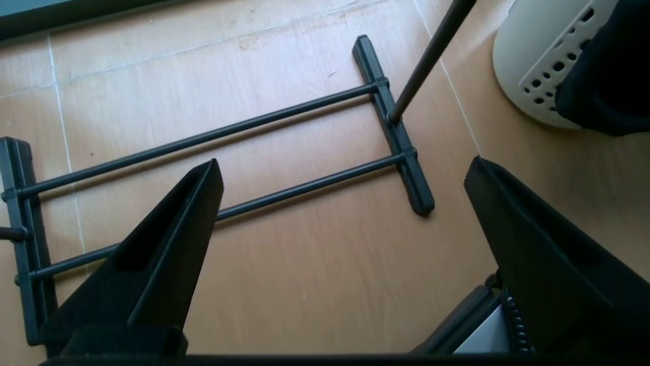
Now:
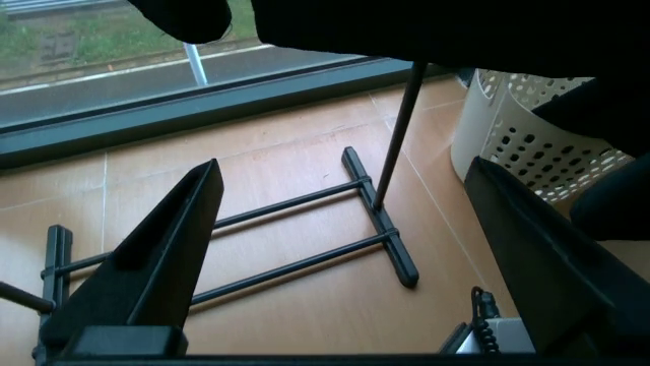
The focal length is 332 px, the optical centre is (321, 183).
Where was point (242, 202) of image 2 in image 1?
[229, 109]
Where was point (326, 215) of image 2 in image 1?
[331, 125]
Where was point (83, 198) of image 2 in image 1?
[33, 101]
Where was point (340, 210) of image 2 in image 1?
[348, 121]
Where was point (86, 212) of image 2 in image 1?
[41, 119]
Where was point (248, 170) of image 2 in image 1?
[233, 64]
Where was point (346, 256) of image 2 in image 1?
[353, 178]
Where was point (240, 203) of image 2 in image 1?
[226, 110]
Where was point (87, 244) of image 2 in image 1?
[51, 158]
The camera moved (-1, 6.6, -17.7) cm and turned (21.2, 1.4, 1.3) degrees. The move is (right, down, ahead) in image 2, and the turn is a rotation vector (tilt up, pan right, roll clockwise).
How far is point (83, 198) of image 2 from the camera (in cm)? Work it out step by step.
In image 1: (33, 101)
Lens distortion: small
Without the rotation = (33, 101) rotated by (-21.2, -1.4, -1.3) degrees = (24, 232)
Disparity in x = 24 − 83 = -59 px
Pixels from centre = 24 − 321 = -297 px
Depth = (focal length × move right − pixels from centre × move ahead) / disparity = (332 × (-1) − (-297) × (-17.7)) / (-59) = (-332 − 5256.9) / (-59) = -5588.9 / (-59) = 94.7 cm
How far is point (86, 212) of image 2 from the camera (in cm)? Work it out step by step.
In image 1: (41, 119)
Lens distortion: small
Without the rotation = (41, 119) rotated by (-21.2, -1.4, -1.3) degrees = (26, 250)
Disparity in x = 26 − 86 = -60 px
Pixels from centre = 26 − 321 = -295 px
Depth = (focal length × move right − pixels from centre × move ahead) / disparity = (332 × (-1) − (-295) × (-17.7)) / (-60) = (-332 − 5221.5) / (-60) = -5553.5 / (-60) = 92.6 cm
